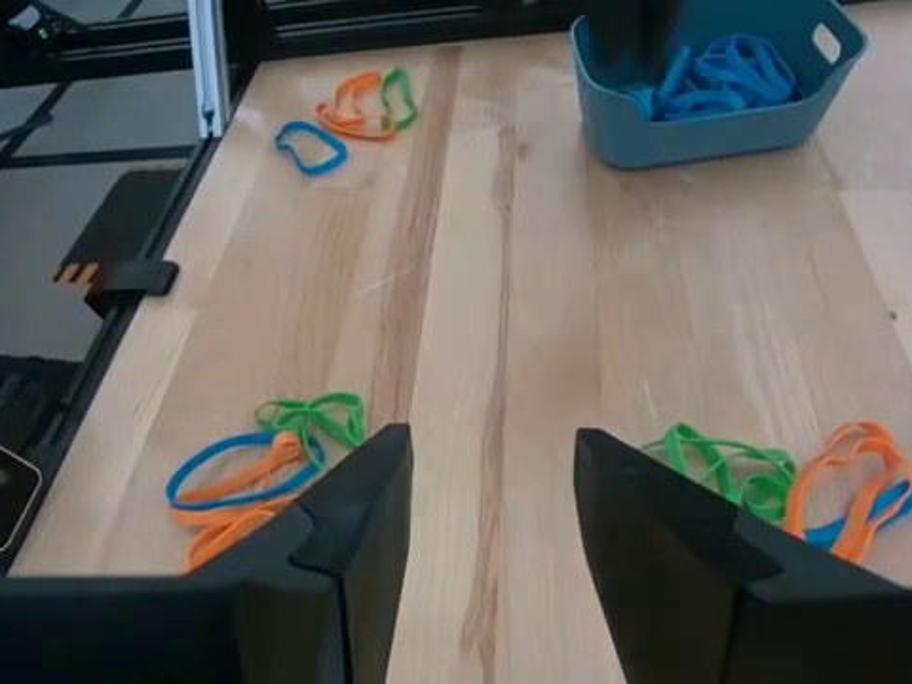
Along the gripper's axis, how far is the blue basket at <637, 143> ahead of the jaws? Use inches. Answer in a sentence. Depth-wise, along the approach, the blue basket at <637, 143> lies in front of the fingers by 11.3 in.
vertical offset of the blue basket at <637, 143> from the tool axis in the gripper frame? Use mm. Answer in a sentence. The gripper's vertical error to the blue basket at <637, 143>, expressed in its own frame, is 39 mm up.
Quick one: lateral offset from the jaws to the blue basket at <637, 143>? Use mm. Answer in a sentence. The left/right displacement of the blue basket at <637, 143> relative to the tool tip is 107 mm right.
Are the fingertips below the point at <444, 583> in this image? No.
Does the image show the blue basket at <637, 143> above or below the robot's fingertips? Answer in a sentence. The blue basket at <637, 143> appears above the robot's fingertips in the image.
